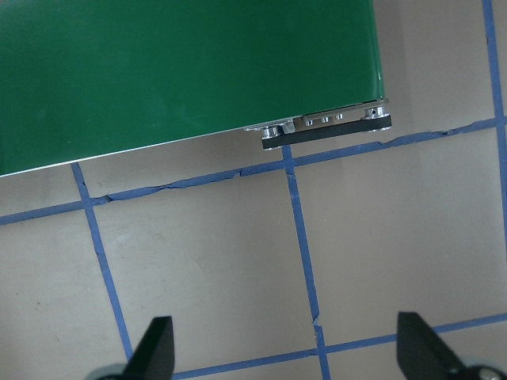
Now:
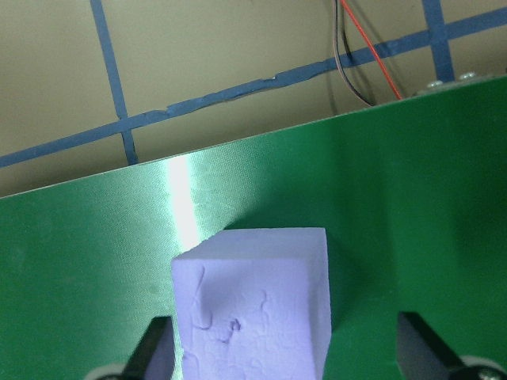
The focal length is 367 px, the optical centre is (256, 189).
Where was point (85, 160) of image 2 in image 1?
out of view
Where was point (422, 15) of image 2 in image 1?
out of view
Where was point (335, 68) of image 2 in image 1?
out of view
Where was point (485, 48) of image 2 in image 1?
out of view
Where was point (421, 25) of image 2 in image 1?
out of view
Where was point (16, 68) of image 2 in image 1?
out of view
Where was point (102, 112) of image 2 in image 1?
out of view
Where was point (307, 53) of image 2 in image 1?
out of view
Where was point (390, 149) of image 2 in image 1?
out of view
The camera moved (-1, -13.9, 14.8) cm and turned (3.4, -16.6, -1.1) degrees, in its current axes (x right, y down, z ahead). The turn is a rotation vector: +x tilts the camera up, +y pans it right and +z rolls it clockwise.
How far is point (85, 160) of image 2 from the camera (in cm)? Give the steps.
Same point in image 1: out of view, so can't triangulate
Depth: about 31.6 cm
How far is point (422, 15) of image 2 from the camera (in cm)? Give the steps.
Same point in image 1: out of view, so can't triangulate
Depth: about 23.1 cm
